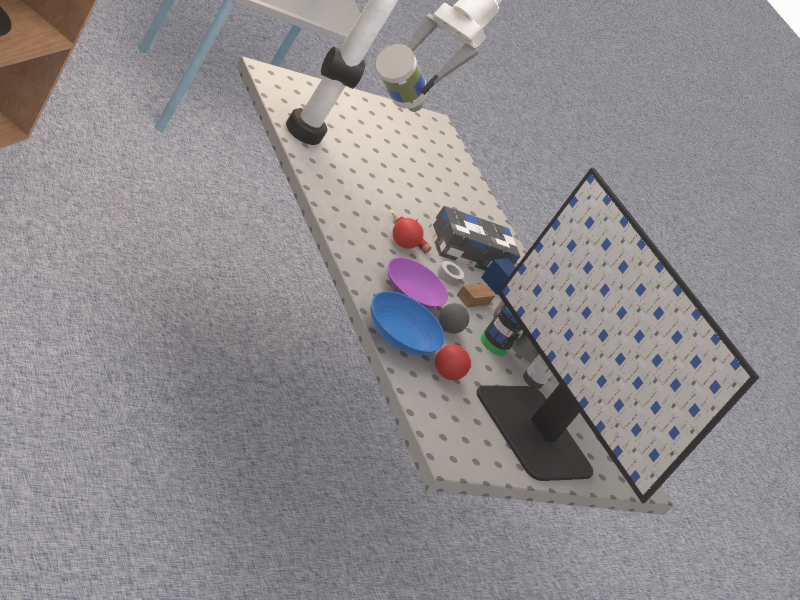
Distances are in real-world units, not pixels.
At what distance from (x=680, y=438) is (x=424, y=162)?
105.9cm

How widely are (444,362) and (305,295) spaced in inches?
47.04

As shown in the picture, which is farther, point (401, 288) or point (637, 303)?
point (401, 288)

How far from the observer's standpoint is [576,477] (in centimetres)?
269.5

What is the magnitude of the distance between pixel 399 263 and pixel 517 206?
2011 mm

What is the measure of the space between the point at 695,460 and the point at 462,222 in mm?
1505

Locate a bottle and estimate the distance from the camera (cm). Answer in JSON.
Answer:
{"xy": [402, 76], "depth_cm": 260.1}

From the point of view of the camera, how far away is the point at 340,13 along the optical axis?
406.1cm

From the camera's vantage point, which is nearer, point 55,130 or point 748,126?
point 55,130

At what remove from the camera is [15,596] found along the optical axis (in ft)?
8.708

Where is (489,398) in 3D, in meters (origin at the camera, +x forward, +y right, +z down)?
(2.732, 0.161, 0.177)

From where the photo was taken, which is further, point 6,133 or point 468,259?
point 6,133

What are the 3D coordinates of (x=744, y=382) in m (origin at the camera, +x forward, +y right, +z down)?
(2.408, 0.545, 0.131)

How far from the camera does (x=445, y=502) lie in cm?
350.5

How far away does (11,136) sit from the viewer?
11.983 ft

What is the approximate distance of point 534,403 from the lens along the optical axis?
9.188 ft

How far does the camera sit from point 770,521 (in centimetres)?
422.3

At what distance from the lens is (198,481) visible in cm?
311.9
